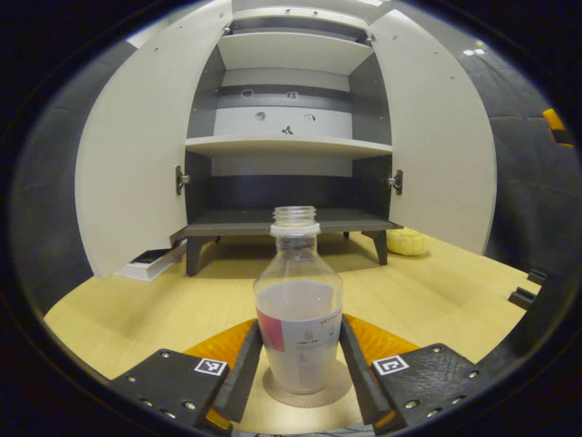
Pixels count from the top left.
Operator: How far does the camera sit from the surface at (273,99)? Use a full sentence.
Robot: The camera is separated from the surface at (273,99) by 24.0 inches.
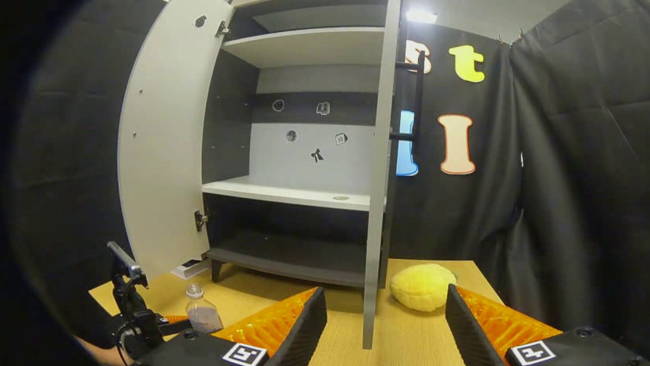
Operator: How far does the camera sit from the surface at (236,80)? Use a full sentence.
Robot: The camera is separated from the surface at (236,80) by 29.4 inches.
